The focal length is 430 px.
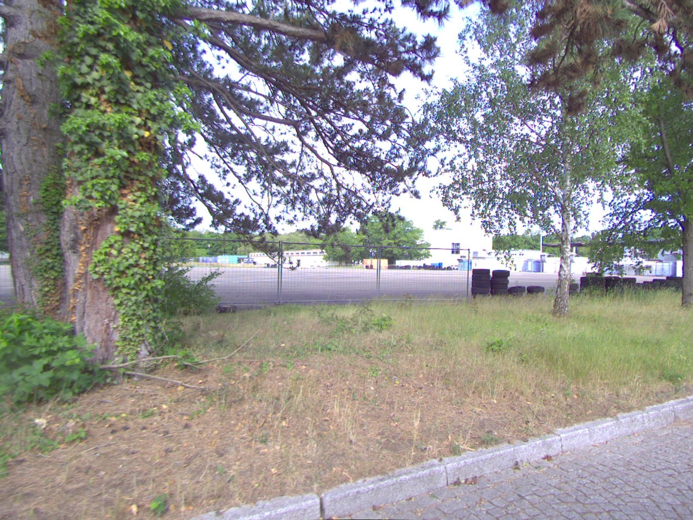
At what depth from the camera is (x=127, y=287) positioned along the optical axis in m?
3.97

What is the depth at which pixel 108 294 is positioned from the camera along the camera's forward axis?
3927 millimetres

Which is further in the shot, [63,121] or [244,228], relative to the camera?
[244,228]

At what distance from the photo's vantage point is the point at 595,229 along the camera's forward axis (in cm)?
1582

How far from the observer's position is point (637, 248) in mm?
15058

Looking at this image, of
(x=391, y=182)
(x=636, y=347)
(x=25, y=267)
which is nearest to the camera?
(x=25, y=267)

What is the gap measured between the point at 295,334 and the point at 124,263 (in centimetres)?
311

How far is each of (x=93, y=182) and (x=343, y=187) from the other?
746cm

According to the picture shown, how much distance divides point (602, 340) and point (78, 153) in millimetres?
6750

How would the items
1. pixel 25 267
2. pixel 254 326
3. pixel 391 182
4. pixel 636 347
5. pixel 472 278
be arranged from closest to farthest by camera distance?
pixel 25 267 < pixel 636 347 < pixel 254 326 < pixel 391 182 < pixel 472 278

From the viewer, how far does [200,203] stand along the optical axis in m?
10.5

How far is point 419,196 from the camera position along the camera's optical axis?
10967 millimetres

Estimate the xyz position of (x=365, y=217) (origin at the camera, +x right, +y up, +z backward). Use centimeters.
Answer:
(51, 108, -1119)

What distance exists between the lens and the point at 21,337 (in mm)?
3666

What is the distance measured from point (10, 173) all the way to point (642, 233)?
16.3 m

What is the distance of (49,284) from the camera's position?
5.46m

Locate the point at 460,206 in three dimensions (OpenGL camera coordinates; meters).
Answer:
(3.20, 1.44, -11.85)

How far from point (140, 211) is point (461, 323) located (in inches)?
232

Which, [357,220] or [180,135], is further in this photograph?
[357,220]

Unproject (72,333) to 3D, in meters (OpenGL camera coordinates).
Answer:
(-2.42, -0.62, -3.88)

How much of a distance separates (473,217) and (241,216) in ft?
20.5

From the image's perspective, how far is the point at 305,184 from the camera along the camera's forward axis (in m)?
10.4
